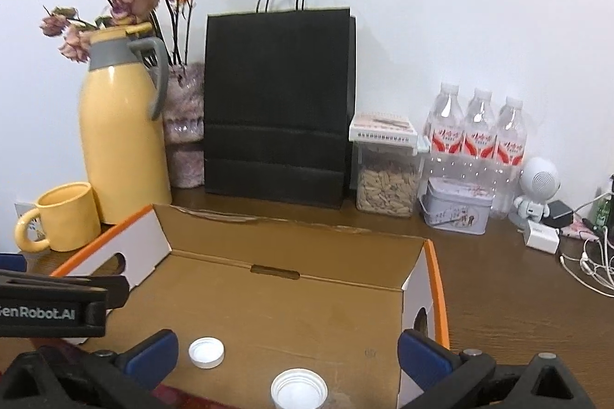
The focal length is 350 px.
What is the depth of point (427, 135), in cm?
54.2
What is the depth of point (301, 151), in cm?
53.7
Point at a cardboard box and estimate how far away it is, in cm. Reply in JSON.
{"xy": [290, 235], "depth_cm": 36.9}
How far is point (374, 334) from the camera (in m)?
0.311
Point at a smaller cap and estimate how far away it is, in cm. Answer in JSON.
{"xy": [207, 352], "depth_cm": 27.6}
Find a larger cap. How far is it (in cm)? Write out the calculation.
Location: (299, 394)
Edges: (270, 394), (328, 394)
Size in pixels = 328 − 270 = 58 px
Actual size ≈ 4.2 cm
Depth = focal length × actual size ÷ size in pixels = 350 × 4.2 ÷ 58 = 25.3 cm
